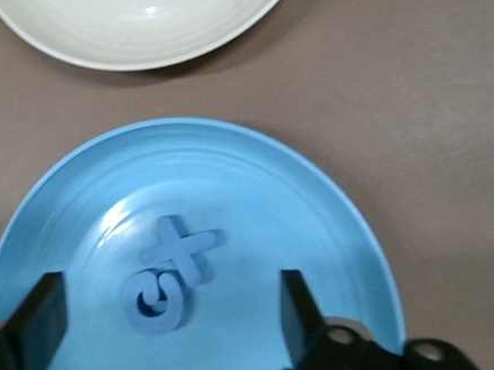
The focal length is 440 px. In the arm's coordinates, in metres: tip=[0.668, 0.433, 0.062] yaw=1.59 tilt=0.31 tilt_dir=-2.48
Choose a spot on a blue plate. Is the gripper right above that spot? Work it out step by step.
Blue plate: at (170, 222)
Going straight down, the gripper lands at: (199, 258)
Gap right in the picture: about -0.015 m
Gap up in the picture: about 0.017 m
Picture right, in the arm's axes = (cos(yaw), sin(yaw)) = (cos(1.59), sin(1.59)) = (-0.019, 1.000)
Picture up, in the arm's axes = (-sin(yaw), cos(yaw)) = (-1.000, -0.019)
Move = gap right * picture right + gap up * picture up = -0.015 * (-0.019, 1.000) + 0.017 * (-1.000, -0.019) = (-0.017, -0.015) m
New position = tip + move = (0.668, 0.433) + (-0.017, -0.015) = (0.651, 0.418) m
Distance to move = sqrt((-0.017)^2 + (-0.015)^2) = 0.023 m
Lined up (within 0.02 m)? 0.023 >= 0.02, so no
